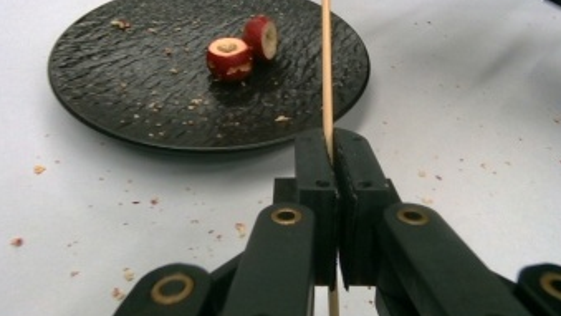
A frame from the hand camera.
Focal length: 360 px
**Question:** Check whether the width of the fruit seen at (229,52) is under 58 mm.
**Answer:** Yes

